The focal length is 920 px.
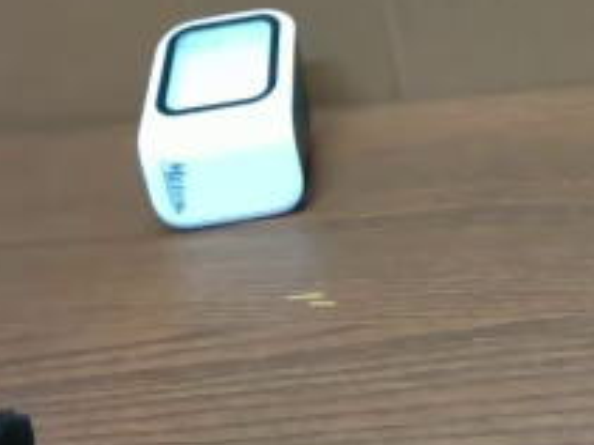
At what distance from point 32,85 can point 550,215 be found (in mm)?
446

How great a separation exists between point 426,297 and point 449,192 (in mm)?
99

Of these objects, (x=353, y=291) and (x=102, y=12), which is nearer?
(x=353, y=291)

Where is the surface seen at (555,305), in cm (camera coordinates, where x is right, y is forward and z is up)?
(11.8, 40.8, -3.8)

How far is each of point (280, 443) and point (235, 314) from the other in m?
0.101

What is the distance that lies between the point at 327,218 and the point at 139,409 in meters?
0.157

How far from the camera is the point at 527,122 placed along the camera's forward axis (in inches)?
22.35

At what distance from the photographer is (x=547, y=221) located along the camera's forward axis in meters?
0.466

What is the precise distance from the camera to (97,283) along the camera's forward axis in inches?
20.77

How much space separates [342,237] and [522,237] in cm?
10.0

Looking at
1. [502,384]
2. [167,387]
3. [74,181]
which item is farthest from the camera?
[74,181]

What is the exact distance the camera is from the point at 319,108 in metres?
0.671

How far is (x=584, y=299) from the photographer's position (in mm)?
404

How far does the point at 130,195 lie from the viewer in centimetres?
61.5

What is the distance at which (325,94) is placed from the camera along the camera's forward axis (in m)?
0.669

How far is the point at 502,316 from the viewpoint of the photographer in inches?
16.15

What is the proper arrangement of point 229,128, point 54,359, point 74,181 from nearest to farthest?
1. point 54,359
2. point 229,128
3. point 74,181

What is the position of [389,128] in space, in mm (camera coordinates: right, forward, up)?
(64, 613, 63)

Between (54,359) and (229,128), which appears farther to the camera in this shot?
(229,128)

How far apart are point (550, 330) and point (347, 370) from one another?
90mm

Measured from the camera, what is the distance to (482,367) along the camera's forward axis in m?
0.386

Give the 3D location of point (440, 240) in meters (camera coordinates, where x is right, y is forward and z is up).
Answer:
(0.076, 0.477, -0.010)
